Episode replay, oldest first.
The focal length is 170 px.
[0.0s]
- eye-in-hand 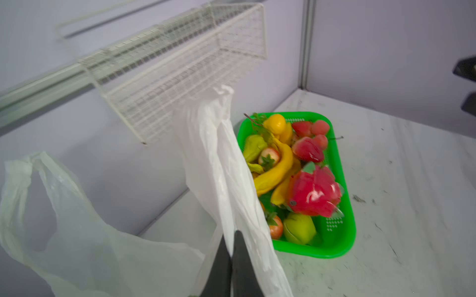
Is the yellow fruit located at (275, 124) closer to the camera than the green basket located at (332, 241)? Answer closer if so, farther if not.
farther
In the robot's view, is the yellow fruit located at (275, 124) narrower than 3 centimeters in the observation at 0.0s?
Nope.
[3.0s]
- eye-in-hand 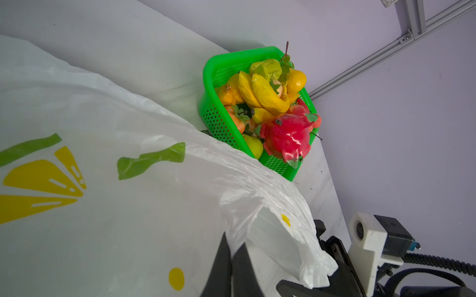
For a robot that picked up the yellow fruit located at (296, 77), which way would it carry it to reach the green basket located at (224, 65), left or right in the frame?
left
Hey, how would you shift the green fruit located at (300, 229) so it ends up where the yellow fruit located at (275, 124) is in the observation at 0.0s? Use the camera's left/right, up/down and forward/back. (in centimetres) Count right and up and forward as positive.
(-1.7, 22.1, 14.0)
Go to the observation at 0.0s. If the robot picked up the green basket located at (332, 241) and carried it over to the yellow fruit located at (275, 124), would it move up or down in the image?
up
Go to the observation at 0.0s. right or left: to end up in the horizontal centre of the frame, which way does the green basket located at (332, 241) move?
left
